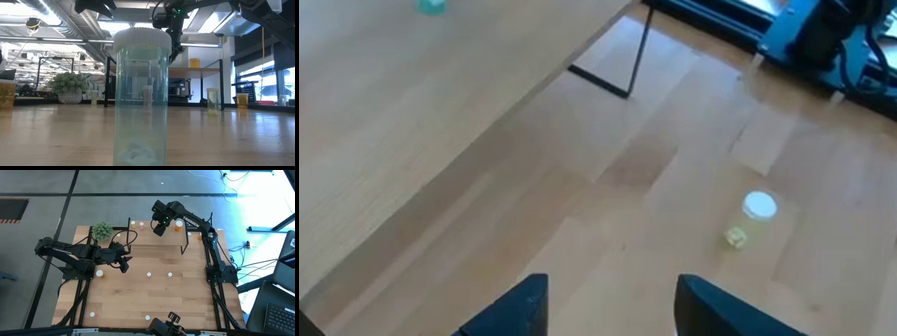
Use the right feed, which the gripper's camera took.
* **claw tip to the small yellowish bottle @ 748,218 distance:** 33.2 centimetres
